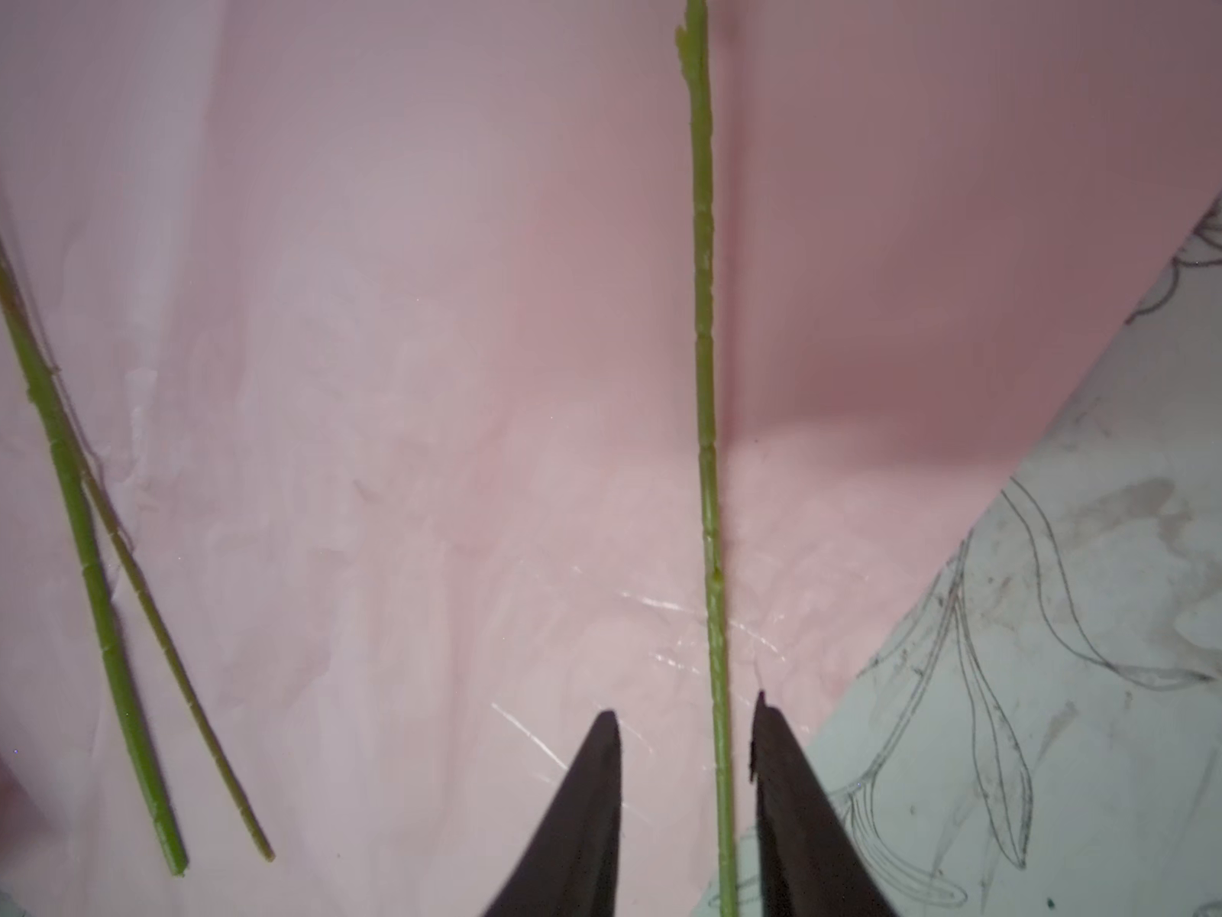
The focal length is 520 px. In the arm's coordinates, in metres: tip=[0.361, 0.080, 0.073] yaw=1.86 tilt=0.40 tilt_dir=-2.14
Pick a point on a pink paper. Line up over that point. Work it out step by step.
Pink paper: at (343, 215)
Going straight down, the gripper lands at: (734, 591)
Error right in the image ~ -0.124 m
Error up in the image ~ 0.107 m
Image right, in the arm's axes = (cos(yaw), sin(yaw)) = (cos(1.86), sin(1.86)) = (-0.285, 0.958)
Image up, in the arm's axes = (-sin(yaw), cos(yaw)) = (-0.958, -0.285)
Move = error right * image right + error up * image up = -0.124 * (-0.285, 0.958) + 0.107 * (-0.958, -0.285) = (-0.067, -0.149) m
Target = tip + move = (0.361, 0.080) + (-0.067, -0.149) = (0.294, -0.069) m
Distance to move = sqrt((-0.067)**2 + (-0.149)**2) = 0.163 m
Lined up before the move (within 0.02 m)? 0.163 >= 0.02, so no
